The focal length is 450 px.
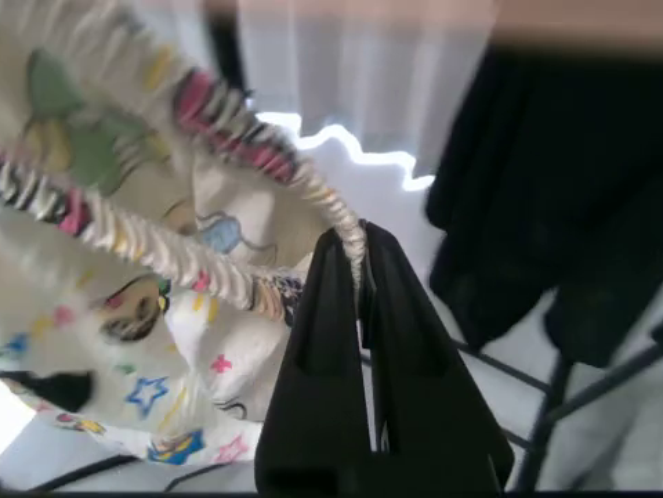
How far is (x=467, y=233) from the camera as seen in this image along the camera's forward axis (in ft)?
2.127

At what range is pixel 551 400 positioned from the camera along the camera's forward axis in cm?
102.3

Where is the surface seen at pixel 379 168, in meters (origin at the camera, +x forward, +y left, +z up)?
(1.377, -0.145, 0.248)

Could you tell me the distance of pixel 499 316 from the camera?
25.08 inches

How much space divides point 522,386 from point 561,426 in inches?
4.35

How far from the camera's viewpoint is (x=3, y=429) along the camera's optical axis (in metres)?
0.995

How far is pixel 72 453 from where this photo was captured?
3.207ft

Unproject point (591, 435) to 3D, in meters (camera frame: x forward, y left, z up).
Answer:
(0.982, -0.567, -0.405)

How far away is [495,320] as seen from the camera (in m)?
0.655

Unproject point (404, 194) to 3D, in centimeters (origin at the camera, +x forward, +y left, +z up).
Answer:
(133.6, -21.4, 16.3)

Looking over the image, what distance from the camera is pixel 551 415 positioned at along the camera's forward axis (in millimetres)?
989

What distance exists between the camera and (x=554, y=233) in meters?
0.469

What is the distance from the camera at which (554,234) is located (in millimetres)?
470

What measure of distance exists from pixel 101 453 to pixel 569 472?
101.6 centimetres
